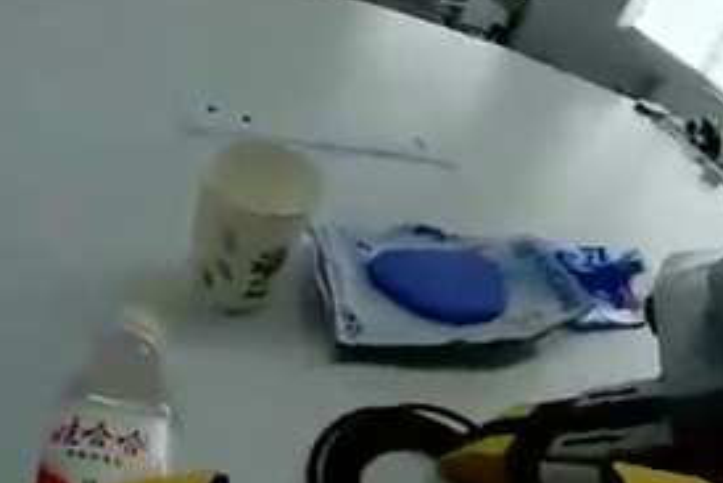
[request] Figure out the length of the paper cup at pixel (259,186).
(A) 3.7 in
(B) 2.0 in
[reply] (A)
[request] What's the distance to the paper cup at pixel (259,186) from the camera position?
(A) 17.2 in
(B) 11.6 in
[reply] (B)
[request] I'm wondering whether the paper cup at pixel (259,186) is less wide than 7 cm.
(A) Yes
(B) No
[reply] (A)
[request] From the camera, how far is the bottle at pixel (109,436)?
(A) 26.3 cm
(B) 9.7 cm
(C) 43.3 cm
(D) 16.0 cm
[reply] (D)
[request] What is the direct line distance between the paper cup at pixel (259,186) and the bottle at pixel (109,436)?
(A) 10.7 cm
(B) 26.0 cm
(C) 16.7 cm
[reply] (C)
